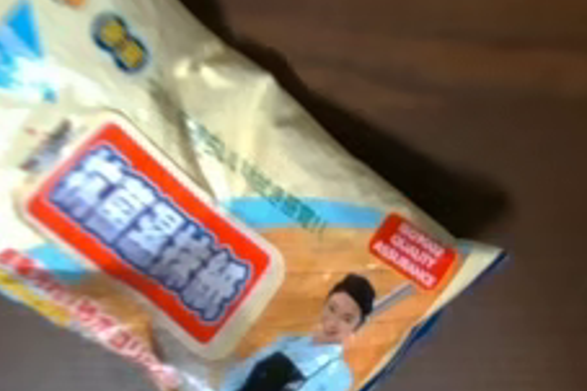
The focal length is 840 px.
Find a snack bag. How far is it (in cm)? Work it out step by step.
Pixel: (84, 143)
Edges: (36, 310), (258, 67)
Size in the image = √((258 − 36)² + (310 − 67)²) = 329 px
Real size ≈ 11.4 cm
Distance from the camera = focal length × real size / size in the image = 840 × 11.4 / 329 = 29.1 cm
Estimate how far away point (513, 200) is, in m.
0.32
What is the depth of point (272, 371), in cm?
29.4
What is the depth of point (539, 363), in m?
0.34
